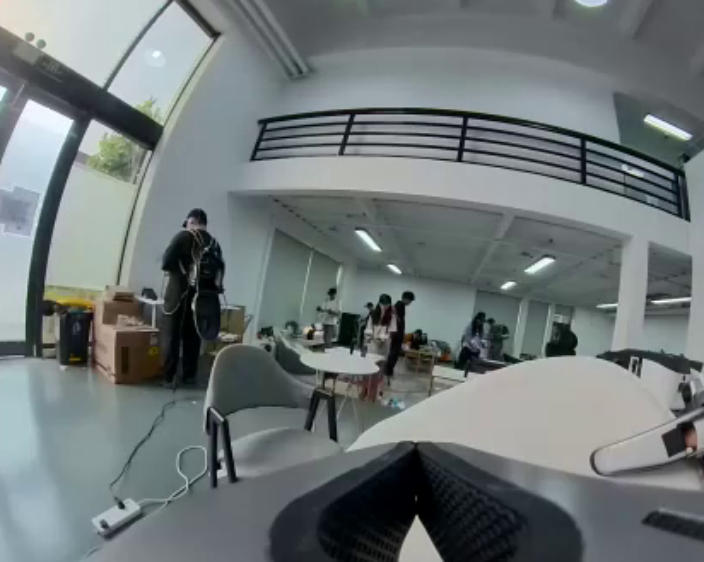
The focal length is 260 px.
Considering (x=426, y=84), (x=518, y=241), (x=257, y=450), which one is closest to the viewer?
(x=257, y=450)

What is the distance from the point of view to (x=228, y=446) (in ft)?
2.175

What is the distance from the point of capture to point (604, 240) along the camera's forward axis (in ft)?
8.450

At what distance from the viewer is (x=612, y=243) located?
253.3 centimetres

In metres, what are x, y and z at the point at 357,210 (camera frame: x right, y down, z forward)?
(0.078, -1.141, 4.224)

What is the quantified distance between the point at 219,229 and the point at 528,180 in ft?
13.103

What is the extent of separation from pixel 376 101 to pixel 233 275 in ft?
10.736

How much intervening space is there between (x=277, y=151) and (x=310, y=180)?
41.30 inches

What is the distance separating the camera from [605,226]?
75.07 inches

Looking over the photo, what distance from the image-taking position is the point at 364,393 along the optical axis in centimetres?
293.5

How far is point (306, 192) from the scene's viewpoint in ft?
10.937

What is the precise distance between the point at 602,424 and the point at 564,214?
9.499 feet

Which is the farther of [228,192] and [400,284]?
[400,284]

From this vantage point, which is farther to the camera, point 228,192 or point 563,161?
point 228,192

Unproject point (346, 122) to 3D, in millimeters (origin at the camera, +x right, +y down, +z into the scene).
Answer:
(-151, -2179, 3379)

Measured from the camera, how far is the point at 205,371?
283.3cm

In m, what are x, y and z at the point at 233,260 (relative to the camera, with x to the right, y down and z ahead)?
(-1.833, -0.338, 3.997)

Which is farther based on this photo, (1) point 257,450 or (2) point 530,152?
(2) point 530,152

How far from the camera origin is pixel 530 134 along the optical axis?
250.2 cm

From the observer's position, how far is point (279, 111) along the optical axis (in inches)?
155.52

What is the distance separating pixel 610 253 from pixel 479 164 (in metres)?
2.608

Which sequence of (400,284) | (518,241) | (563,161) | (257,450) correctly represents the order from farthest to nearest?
(400,284)
(518,241)
(563,161)
(257,450)

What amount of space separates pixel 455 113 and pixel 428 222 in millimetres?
1691
